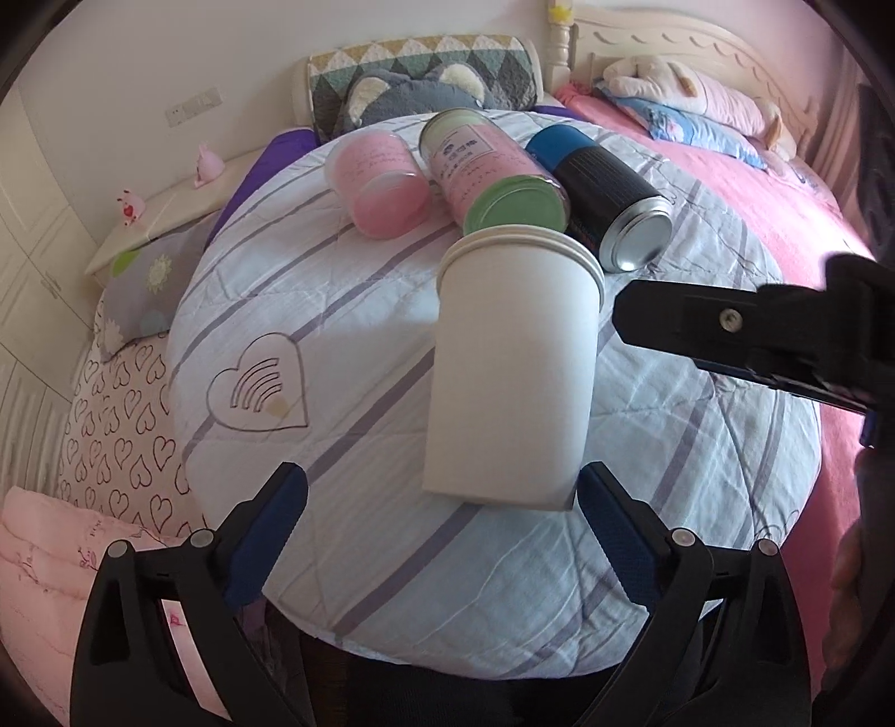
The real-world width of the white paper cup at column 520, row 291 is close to 6 centimeters.
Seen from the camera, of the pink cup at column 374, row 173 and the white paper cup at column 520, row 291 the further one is the pink cup.
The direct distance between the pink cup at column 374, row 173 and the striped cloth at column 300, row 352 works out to 12 centimeters.
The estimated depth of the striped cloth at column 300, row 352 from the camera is 18 centimeters.
